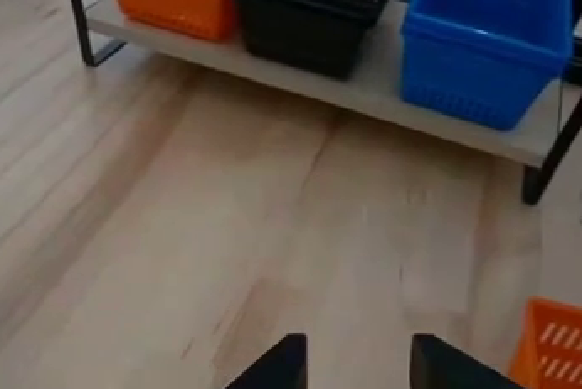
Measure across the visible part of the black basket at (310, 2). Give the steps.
Real size ≈ 10.7 cm
Edges: (239, 18), (377, 18)
Size in the image = 377 − 239 = 138 px
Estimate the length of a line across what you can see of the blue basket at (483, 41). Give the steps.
Real size ≈ 11.0 cm
Edges: (407, 15), (565, 63)
Size in the image = √((565 − 407)² + (63 − 15)²) = 165 px
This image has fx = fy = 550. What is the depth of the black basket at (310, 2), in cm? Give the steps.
Distance = focal length × real size / size in the image = 550 × 10.7 / 138 = 42.6 cm
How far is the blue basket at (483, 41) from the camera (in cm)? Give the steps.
Distance = focal length × real size / size in the image = 550 × 11.0 / 165 = 36.7 cm
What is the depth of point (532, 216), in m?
0.433
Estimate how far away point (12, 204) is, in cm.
36.6
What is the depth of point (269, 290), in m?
0.348
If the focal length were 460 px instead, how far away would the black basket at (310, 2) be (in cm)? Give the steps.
Distance = focal length × real size / size in the image = 460 × 10.7 / 138 = 35.7 cm
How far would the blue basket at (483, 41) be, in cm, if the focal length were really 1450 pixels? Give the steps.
Distance = focal length × real size / size in the image = 1450 × 11.0 / 165 = 96.7 cm
